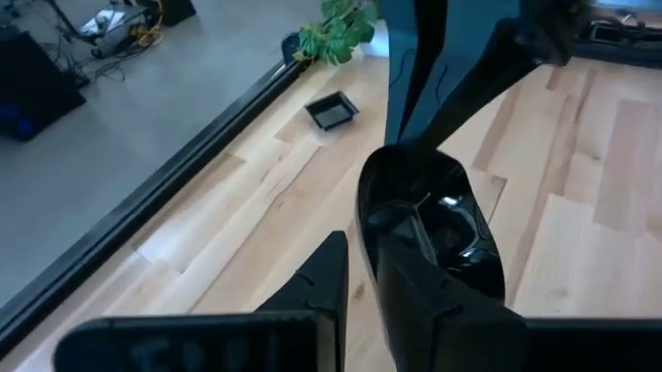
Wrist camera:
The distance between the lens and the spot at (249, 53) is 243 cm.
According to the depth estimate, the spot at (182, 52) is 260 cm from the camera.
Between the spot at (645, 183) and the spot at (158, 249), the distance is 55 cm.
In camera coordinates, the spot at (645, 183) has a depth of 36 cm.
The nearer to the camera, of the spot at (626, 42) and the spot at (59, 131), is the spot at (626, 42).
